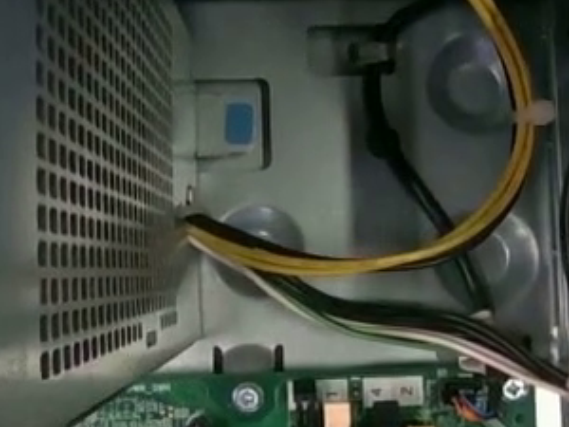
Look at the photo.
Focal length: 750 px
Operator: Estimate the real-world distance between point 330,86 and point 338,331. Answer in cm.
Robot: Around 7.2 cm.
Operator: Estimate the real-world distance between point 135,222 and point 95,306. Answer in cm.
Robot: Around 3.2 cm.
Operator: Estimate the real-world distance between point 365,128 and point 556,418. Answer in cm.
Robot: Around 10.0 cm.
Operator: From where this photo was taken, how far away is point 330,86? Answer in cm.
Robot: Around 22.1 cm.
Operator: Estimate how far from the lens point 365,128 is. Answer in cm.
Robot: That's 22.0 cm.
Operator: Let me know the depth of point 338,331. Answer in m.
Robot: Around 0.200 m.
